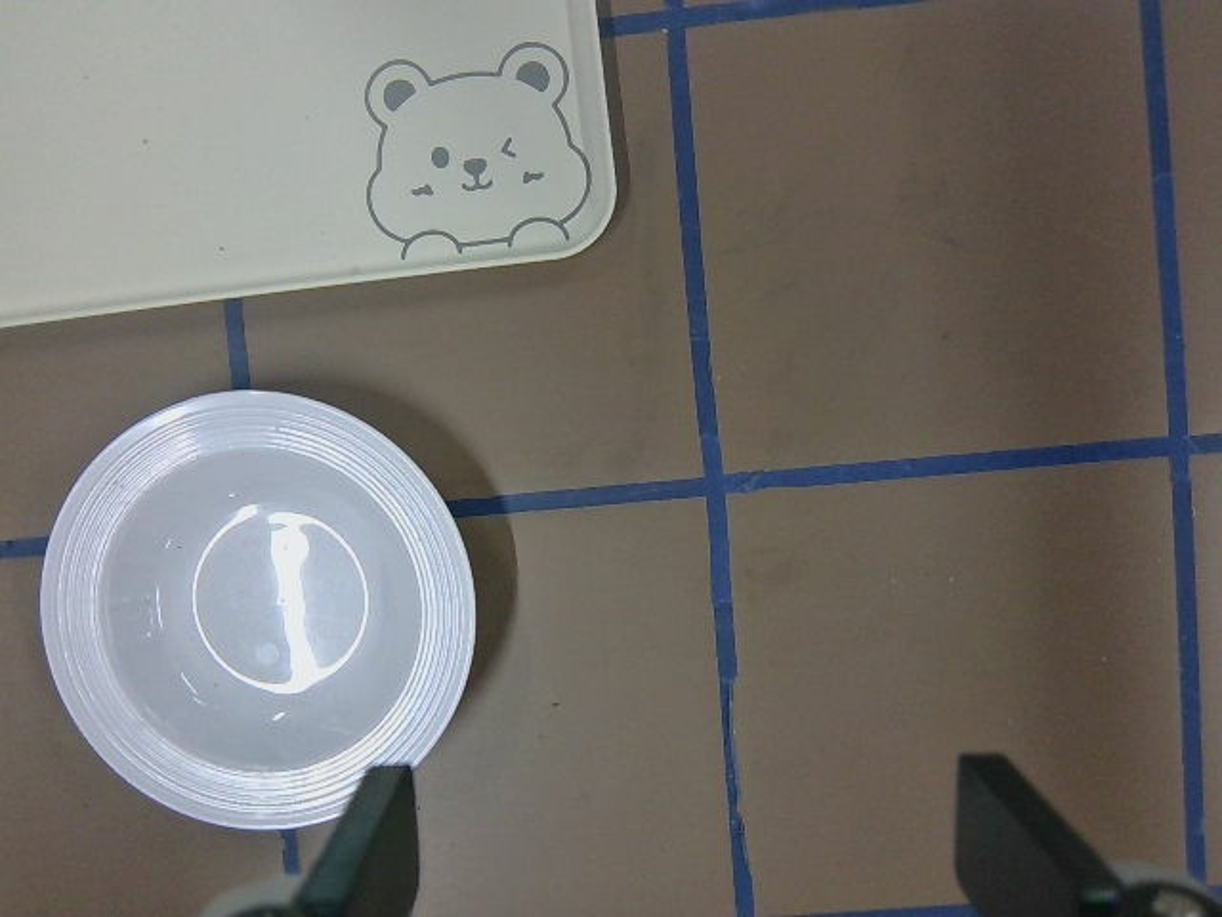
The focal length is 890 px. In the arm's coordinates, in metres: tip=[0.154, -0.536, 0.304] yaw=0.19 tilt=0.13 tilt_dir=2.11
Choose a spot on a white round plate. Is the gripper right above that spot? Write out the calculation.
White round plate: at (260, 597)
Where the gripper would land: (666, 570)
Offset right in the image ≈ -0.219 m
Offset up in the image ≈ -0.009 m
Image right, in the arm's axes = (cos(yaw), sin(yaw)) = (cos(0.19), sin(0.19)) = (0.982, 0.189)
Image up, in the arm's axes = (-sin(yaw), cos(yaw)) = (-0.189, 0.982)
Move = offset right × image right + offset up × image up = -0.219 × (0.982, 0.189) + (-0.009) × (-0.189, 0.982) = (-0.213, -0.050) m
Goal = tip + move = (0.154, -0.536) + (-0.213, -0.050) = (-0.059, -0.586) m
Distance to move = √((-0.213)² + (-0.050)²) = 0.219 m
Lined up (within 0.02 m)? 0.219 ≥ 0.02, so no
